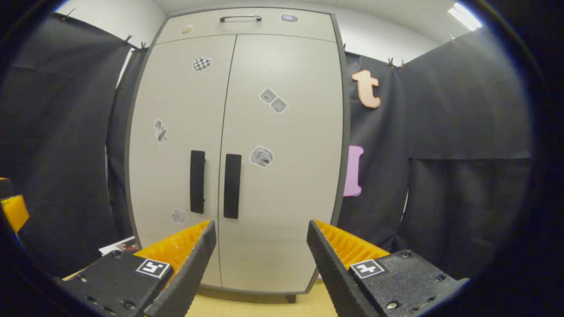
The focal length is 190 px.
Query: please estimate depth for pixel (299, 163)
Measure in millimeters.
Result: Around 366 millimeters.
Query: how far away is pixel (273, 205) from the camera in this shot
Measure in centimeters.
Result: 36.9 centimeters.
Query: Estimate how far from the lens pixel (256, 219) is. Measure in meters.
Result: It's 0.370 meters away.
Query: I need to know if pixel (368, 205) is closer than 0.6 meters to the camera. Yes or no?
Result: no
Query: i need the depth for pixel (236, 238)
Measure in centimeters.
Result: About 37.2 centimeters.
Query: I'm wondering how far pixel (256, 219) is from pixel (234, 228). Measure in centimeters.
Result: Close to 5.6 centimeters.
